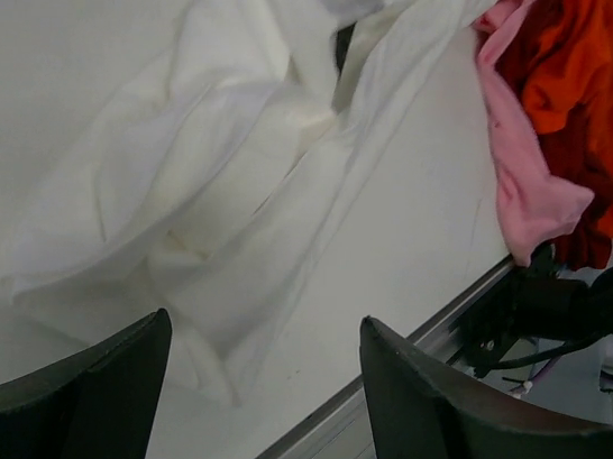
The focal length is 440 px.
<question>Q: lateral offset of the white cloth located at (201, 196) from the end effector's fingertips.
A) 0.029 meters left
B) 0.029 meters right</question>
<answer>A) 0.029 meters left</answer>
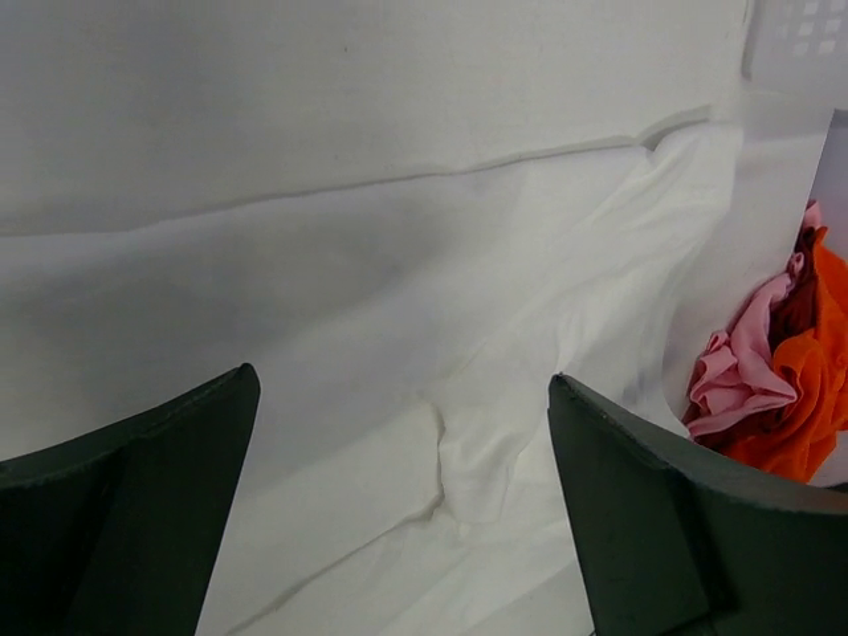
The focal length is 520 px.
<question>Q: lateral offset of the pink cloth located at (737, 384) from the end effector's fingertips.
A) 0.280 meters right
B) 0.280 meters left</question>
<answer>A) 0.280 meters right</answer>
